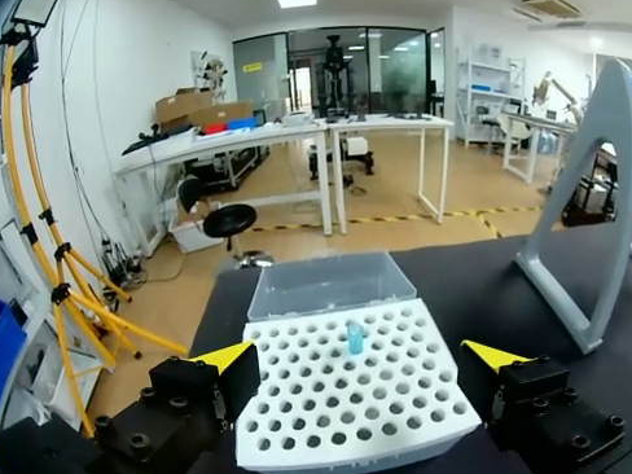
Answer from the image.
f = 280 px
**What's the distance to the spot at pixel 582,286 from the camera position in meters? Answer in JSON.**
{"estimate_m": 0.22}

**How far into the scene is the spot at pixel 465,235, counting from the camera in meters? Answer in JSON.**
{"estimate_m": 1.70}

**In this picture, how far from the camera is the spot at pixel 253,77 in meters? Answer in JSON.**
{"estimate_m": 4.89}

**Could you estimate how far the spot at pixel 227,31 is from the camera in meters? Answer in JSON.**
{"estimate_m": 4.12}

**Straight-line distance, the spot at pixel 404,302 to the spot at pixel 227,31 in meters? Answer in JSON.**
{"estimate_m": 5.99}

